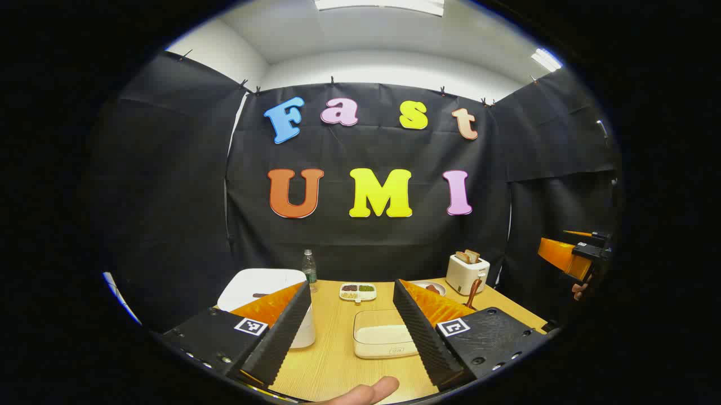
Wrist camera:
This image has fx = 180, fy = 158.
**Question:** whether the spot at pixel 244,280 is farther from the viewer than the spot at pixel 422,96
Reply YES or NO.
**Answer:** NO.

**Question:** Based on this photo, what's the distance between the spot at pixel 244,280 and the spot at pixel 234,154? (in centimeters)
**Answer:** Best guess: 84.5 centimetres.

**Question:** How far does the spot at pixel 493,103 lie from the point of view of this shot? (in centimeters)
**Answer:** I'd say 84.5 centimetres.

